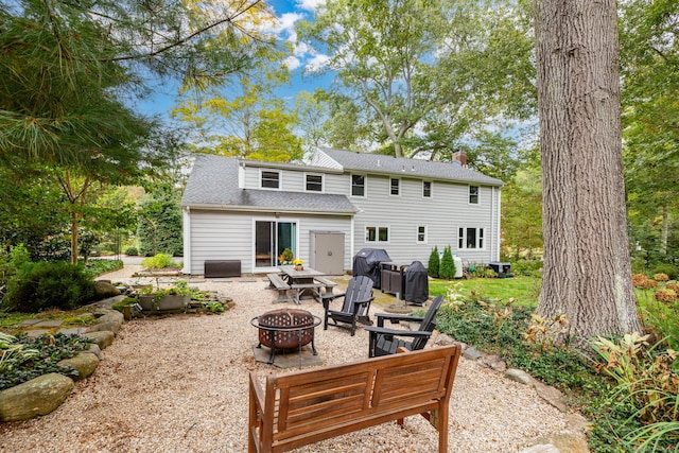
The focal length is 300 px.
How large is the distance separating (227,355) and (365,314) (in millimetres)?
2757

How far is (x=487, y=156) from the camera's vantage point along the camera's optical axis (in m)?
21.4

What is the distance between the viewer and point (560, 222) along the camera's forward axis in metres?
3.69

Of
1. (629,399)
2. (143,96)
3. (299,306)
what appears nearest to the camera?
(629,399)

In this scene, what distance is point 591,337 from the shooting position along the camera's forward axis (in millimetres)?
3322

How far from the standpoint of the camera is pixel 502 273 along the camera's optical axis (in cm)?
1338

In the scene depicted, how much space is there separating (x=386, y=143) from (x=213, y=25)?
70.4 ft

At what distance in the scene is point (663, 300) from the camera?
3.82m

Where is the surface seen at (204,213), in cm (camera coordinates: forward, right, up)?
(1044, -478, 45)

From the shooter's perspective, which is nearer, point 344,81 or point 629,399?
point 629,399

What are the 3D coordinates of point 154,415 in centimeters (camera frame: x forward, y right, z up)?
(261, -164, -167)

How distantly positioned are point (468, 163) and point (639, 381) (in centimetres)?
2186

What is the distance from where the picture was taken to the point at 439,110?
66.8 ft

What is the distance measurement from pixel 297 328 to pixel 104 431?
1925 millimetres

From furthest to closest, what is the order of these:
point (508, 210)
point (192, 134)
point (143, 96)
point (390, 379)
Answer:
point (508, 210) → point (192, 134) → point (143, 96) → point (390, 379)

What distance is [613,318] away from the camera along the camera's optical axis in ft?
11.1

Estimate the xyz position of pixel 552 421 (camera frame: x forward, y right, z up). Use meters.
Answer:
(2.57, 1.85, -1.70)

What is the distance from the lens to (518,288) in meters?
9.21

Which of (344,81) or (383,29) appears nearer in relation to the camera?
(383,29)

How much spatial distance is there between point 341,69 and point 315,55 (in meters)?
1.87

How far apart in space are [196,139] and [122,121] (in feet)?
4.69

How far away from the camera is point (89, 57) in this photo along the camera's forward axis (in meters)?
2.08

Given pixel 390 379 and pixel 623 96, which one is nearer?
pixel 390 379
